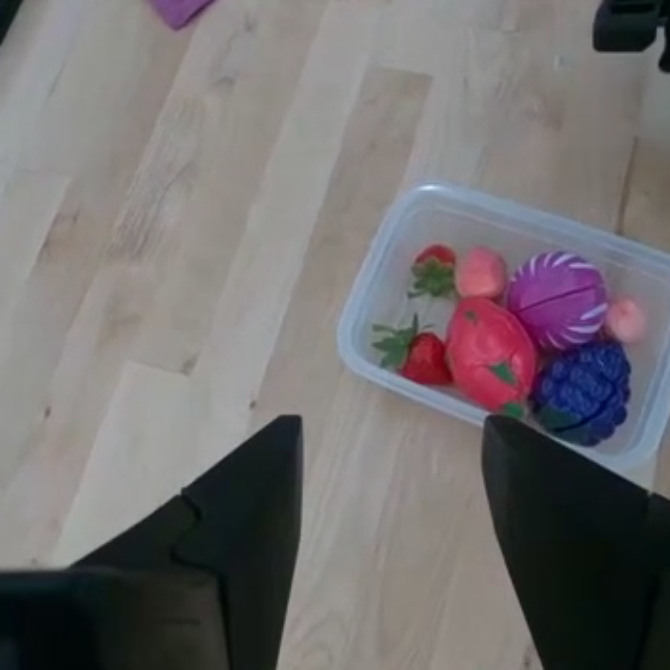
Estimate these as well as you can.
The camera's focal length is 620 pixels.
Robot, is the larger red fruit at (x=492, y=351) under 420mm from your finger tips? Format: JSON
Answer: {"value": true}
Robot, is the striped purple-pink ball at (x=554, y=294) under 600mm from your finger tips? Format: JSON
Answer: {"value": true}
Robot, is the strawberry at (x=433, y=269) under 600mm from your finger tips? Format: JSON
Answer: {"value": true}
